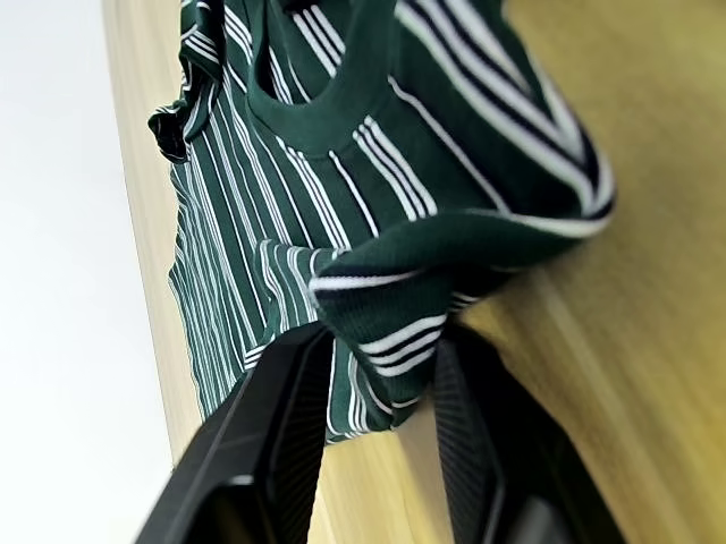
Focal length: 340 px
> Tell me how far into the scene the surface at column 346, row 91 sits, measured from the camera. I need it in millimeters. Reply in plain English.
The distance between the lens and the surface at column 346, row 91 is 111 mm.
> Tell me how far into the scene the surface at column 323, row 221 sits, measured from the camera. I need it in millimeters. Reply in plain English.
The distance between the lens and the surface at column 323, row 221 is 132 mm.
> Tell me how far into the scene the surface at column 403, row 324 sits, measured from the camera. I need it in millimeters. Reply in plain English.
The distance between the lens and the surface at column 403, row 324 is 75 mm.
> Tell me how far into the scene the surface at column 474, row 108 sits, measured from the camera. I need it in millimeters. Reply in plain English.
The distance between the lens and the surface at column 474, row 108 is 77 mm.
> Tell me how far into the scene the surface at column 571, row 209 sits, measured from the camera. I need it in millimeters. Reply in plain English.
The distance between the lens and the surface at column 571, row 209 is 70 mm.
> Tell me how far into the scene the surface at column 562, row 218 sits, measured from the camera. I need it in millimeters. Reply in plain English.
The distance between the lens and the surface at column 562, row 218 is 70 mm.
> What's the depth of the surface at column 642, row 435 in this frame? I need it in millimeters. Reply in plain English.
The range from the camera to the surface at column 642, row 435 is 71 mm.
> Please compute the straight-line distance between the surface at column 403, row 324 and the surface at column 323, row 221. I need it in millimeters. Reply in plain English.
The real-world distance between the surface at column 403, row 324 and the surface at column 323, row 221 is approximately 72 mm.
